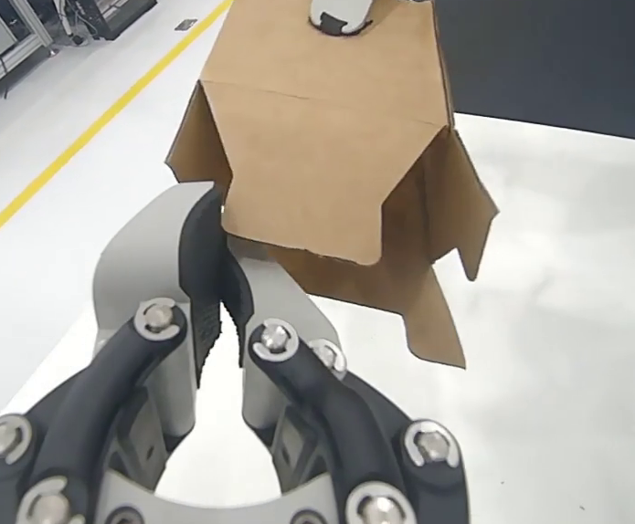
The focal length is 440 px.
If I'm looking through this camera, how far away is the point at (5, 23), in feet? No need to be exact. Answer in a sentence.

The range from the camera to the point at (5, 23) is 8 feet.

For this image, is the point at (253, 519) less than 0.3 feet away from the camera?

yes

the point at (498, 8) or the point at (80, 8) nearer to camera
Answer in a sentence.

Between the point at (498, 8) and the point at (80, 8), the one that comes first in depth is the point at (498, 8).

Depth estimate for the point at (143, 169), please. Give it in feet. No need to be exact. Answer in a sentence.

The point at (143, 169) sits 6 feet from the camera.

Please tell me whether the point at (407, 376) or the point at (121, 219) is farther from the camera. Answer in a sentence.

Of the point at (407, 376) and the point at (121, 219), the more distant from the viewpoint is the point at (121, 219).

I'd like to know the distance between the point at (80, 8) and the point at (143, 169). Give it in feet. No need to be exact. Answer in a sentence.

Between the point at (80, 8) and the point at (143, 169), the distance is 5 feet.

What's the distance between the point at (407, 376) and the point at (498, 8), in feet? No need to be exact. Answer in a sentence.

The direct distance between the point at (407, 376) and the point at (498, 8) works out to 3 feet.

